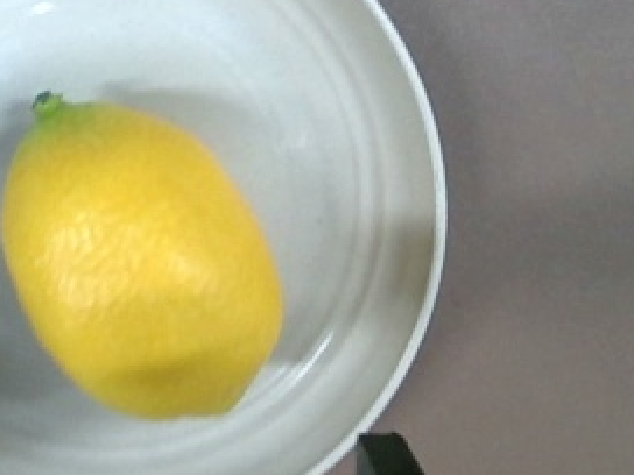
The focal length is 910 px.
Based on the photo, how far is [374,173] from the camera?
0.254m

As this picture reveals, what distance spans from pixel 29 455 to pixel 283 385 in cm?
8.0

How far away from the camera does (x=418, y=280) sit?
0.254m

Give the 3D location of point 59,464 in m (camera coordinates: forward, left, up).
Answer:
(0.271, 0.077, -0.068)

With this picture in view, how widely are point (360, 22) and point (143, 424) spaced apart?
13.3cm

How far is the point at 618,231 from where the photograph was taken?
27.9 cm

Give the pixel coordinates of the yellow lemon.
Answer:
(143, 257)

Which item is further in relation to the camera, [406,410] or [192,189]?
[406,410]

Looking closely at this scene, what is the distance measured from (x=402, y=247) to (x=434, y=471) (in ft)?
0.259

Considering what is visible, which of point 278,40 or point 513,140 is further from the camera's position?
point 513,140

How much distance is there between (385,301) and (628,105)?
0.290ft

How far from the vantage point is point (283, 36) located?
0.245m

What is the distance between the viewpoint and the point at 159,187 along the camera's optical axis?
21.0 centimetres

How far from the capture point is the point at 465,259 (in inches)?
10.95

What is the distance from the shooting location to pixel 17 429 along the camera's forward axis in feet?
0.889

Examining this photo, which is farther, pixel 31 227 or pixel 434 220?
pixel 434 220

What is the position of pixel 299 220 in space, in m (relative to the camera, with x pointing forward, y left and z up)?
(0.261, 0.005, 0.005)

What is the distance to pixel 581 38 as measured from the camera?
26.4 cm
